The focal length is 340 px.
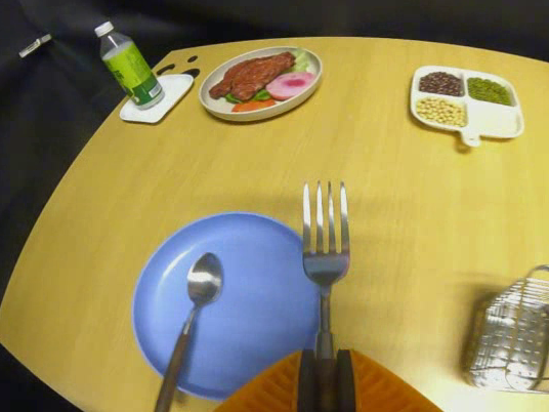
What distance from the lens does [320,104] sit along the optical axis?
487 mm

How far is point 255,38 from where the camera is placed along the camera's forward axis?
679 millimetres

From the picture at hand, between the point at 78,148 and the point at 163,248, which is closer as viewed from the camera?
the point at 163,248

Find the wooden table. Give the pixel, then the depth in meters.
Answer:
(424,201), 0.339 meters

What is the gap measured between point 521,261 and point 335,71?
0.454m

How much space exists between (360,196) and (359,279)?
112 millimetres

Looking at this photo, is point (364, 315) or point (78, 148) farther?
point (78, 148)

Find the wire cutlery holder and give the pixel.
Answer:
(540, 331)

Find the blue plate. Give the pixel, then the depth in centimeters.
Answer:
(249, 324), 30.5 centimeters

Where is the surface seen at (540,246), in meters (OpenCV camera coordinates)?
(0.267, 0.044, 0.260)

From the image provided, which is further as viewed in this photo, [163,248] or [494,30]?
[494,30]

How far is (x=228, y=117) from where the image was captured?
490 millimetres

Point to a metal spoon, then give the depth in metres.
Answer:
(187, 324), 0.308 metres

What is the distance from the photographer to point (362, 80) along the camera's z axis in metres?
0.499

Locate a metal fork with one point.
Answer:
[325,247]

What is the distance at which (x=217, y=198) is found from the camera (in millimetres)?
422

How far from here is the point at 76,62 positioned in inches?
30.71

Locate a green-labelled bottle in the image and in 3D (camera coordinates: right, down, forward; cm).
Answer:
[129,69], at (-26.3, -27.3, 50.6)

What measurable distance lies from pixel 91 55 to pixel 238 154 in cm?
72.7

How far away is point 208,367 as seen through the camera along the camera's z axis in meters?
0.285

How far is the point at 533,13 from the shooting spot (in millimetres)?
386

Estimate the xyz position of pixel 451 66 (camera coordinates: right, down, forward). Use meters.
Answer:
(0.288, -0.282, 0.469)

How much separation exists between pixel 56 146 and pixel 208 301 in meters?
0.841
